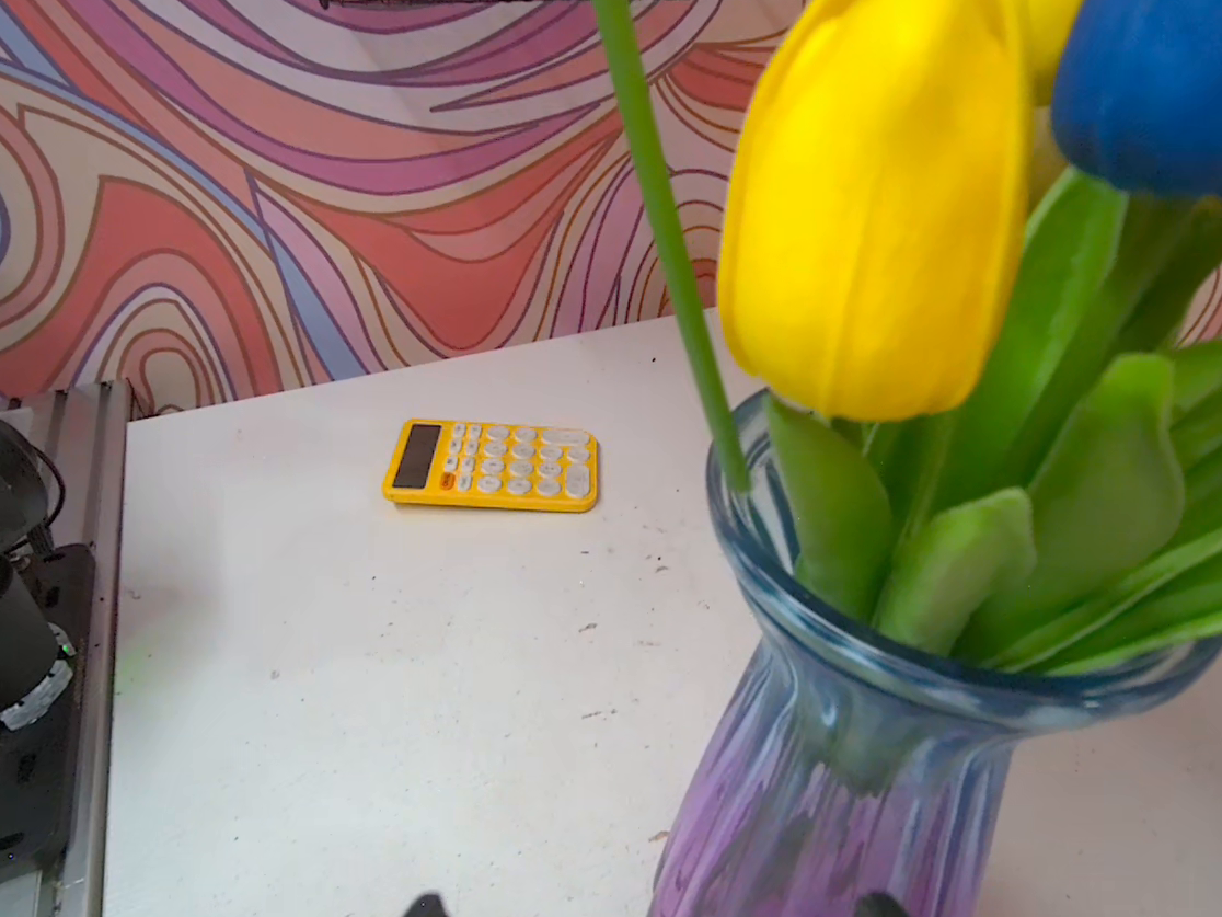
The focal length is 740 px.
Q: By the rule that equal-sized things look smaller with distance, which of two equal-sized objects at these positions would seem largest, the yellow calculator or the purple vase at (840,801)?
[a] the purple vase [b] the yellow calculator
A: a
Q: If the arm drove the camera straight at either of the purple vase or the yellow calculator at the same speed, which would leave more time to stop before impact?
[a] the purple vase [b] the yellow calculator
A: b
Q: Is the strip of image to the left of the purple vase narrower than the strip to its right?
[a] no [b] yes
A: a
Q: Claim one: the yellow calculator sits left of the purple vase. Claim two: the yellow calculator sits right of the purple vase. Which claim is false, the second claim or the first claim?
[a] the first claim [b] the second claim
A: b
